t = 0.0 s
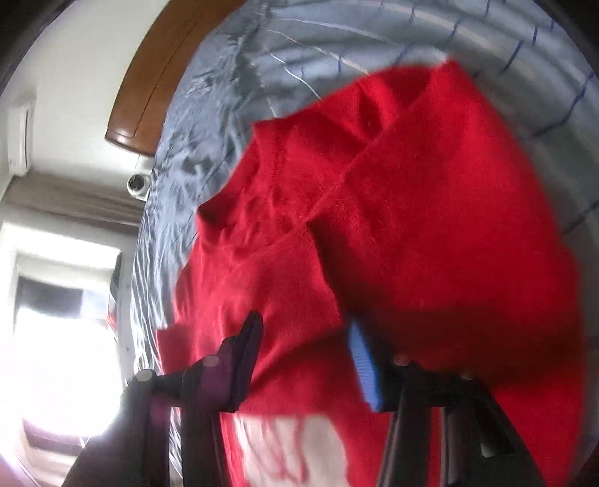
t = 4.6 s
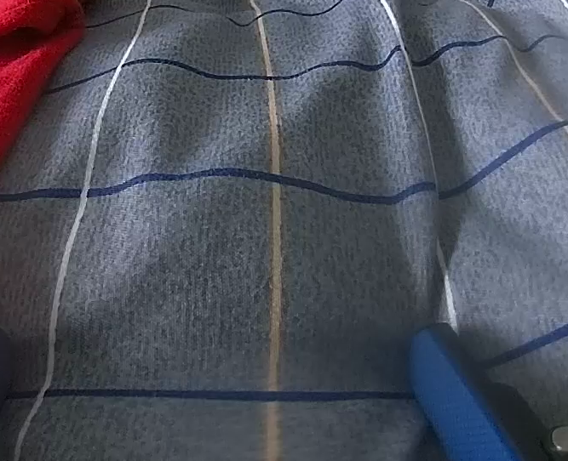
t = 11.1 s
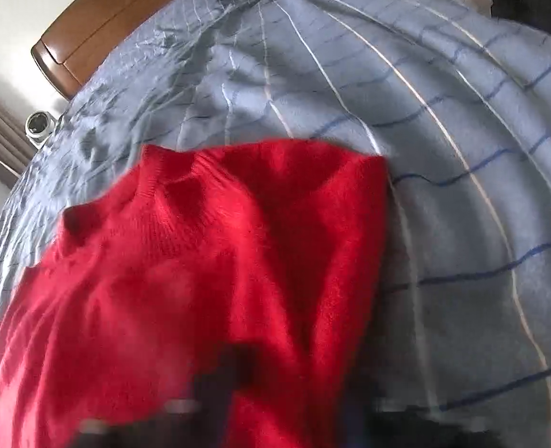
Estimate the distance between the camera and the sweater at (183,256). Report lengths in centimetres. 14.7 cm.
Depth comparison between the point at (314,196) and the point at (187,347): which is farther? The point at (314,196).
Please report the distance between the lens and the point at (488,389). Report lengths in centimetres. 6.9 cm.
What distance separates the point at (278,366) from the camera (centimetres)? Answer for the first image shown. 12.3 cm.
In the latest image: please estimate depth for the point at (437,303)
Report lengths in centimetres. 9.5 cm.
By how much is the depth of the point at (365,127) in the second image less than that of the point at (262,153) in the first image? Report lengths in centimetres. 3.7 cm.
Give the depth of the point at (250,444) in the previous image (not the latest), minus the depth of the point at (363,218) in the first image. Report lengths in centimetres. -2.5 cm.
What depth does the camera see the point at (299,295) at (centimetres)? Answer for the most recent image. 11.1 cm.
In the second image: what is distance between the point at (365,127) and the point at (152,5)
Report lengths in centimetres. 11.1 cm.
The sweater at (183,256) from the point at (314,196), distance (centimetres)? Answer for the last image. 7.3 cm.
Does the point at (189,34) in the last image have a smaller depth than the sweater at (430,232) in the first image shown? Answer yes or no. No.
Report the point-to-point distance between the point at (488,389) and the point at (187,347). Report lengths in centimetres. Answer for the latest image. 11.9 cm.
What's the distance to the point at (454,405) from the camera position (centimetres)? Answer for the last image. 7.0 cm.
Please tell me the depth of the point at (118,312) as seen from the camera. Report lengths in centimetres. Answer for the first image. 154.7 cm.
